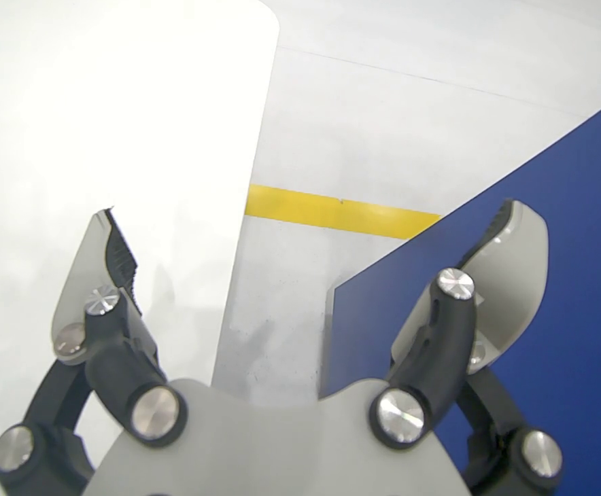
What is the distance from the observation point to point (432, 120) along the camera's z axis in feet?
3.46

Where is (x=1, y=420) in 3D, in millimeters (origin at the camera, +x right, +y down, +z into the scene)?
(-154, 90, 170)

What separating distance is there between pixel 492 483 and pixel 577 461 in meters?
0.15

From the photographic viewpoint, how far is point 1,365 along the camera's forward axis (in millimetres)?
177

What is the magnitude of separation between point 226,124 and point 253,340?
55.8 centimetres

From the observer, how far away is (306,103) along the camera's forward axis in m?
0.97

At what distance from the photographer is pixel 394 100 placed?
1.05 metres

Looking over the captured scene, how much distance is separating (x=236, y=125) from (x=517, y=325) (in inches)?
9.22

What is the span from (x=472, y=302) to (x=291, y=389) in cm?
69.1

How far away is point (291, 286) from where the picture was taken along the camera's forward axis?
30.68 inches

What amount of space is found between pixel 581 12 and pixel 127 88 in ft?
8.31

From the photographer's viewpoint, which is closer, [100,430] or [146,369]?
[146,369]

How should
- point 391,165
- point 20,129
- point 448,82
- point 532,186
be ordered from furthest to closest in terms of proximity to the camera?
1. point 448,82
2. point 391,165
3. point 532,186
4. point 20,129

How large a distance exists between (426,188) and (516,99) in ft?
2.24

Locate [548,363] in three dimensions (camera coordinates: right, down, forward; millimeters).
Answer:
(150, 70, 204)

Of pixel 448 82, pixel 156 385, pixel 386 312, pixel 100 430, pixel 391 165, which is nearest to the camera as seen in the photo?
pixel 156 385

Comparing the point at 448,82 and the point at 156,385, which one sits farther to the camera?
the point at 448,82

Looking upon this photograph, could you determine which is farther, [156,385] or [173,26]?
[173,26]

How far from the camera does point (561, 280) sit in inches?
8.17

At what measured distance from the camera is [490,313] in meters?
0.09

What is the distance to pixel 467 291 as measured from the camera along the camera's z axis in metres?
0.08

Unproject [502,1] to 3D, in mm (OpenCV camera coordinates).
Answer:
(1044, -1247, 1433)

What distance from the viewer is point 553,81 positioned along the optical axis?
4.237 feet
